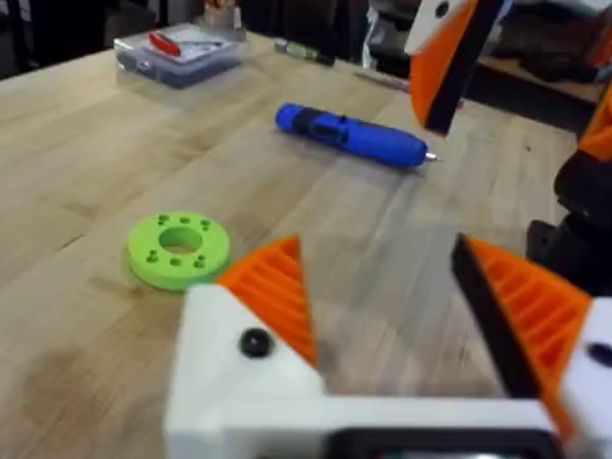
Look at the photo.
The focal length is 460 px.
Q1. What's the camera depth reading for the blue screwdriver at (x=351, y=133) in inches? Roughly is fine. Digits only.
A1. 24

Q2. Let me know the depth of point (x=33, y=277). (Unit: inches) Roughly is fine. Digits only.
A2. 14

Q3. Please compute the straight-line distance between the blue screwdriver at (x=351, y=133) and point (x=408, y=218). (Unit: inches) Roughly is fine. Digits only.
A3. 6

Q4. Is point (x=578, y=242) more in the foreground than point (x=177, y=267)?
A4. No.

